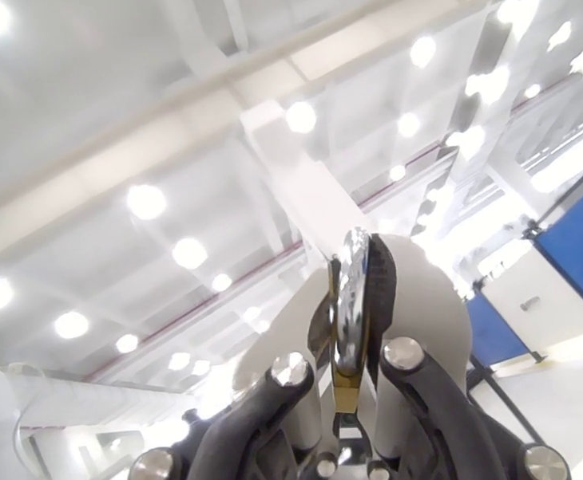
Estimate how far the spot at pixel column 340, row 214 lies from the spot at pixel column 461, row 249 in the physical scene. Measure in cm. No need to be exact. Digits only.
=> 385
What is the range offset of the spot at pixel column 556, row 92 behind the spot at pixel column 33, row 23 (cm)? No need to be exact. Digits only.
=> 236
how far the spot at pixel column 250, row 108 from the spot at pixel column 551, row 257
Measure in cm. No need to be exact. Digits only.
=> 273
What depth would a depth sensor at the camera report for the spot at pixel column 27, row 158 (cm)? No need to be exact. Digits only.
=> 298
Estimate, in the real 3D scene, the distance from the spot at pixel column 27, row 158 to the spot at pixel column 33, row 23. Measure in cm. No need to be exact. Digits only.
=> 94
